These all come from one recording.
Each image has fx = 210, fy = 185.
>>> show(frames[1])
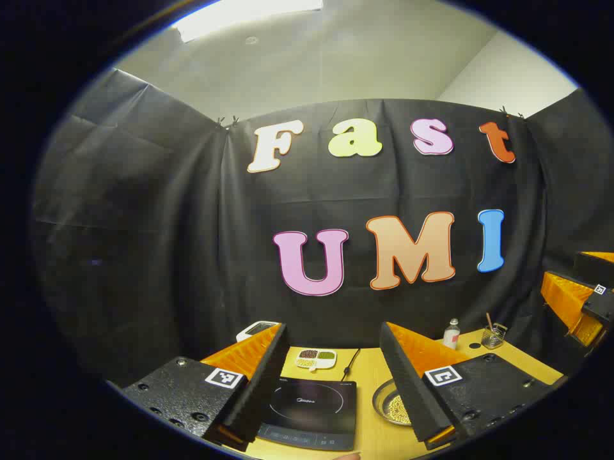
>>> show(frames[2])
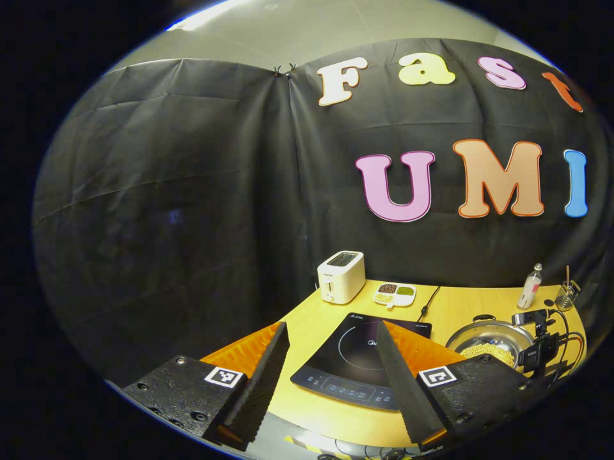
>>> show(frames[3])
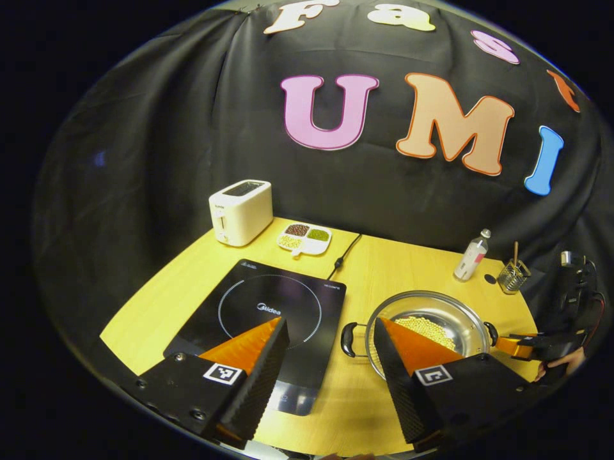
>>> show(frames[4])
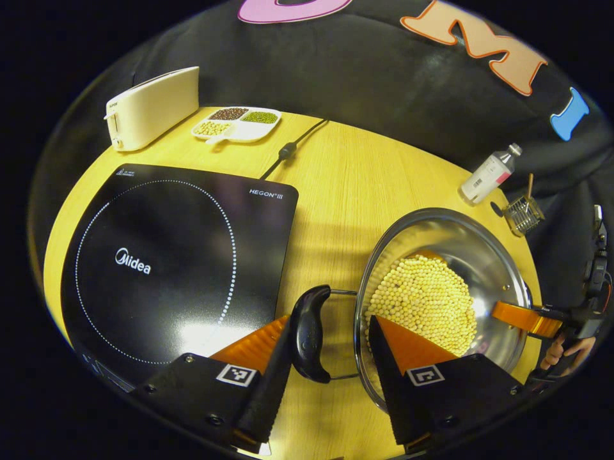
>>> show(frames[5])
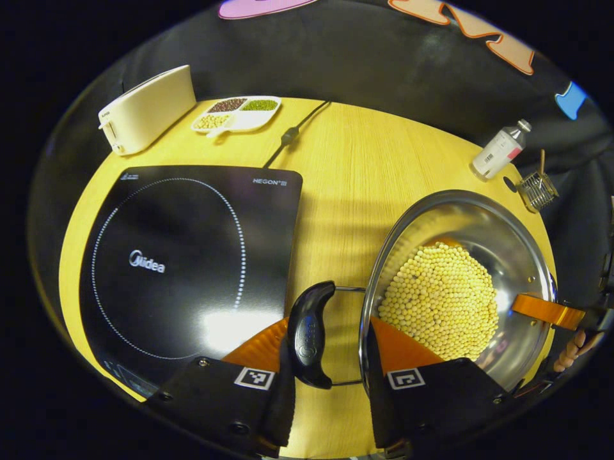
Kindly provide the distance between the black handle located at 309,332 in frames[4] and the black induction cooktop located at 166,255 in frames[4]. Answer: ~12.8 cm.
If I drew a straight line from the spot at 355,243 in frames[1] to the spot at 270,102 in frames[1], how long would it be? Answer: ~150.7 cm.
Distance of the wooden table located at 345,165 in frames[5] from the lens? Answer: ~27.4 cm.
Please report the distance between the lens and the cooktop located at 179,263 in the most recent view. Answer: ~14.3 cm.
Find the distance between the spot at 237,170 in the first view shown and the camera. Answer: ~92.4 cm.
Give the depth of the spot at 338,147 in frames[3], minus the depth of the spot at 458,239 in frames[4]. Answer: 36.2 cm.
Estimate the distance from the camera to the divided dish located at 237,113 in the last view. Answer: ~30.3 cm.
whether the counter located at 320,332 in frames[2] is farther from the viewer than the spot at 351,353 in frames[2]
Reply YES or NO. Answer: YES.
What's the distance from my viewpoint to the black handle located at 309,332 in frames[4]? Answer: ~10.6 cm.
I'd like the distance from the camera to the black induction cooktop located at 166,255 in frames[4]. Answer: ~13.8 cm.
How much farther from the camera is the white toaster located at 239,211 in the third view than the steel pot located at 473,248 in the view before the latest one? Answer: 34.9 cm.
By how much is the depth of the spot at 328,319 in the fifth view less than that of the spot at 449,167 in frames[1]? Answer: 46.6 cm.
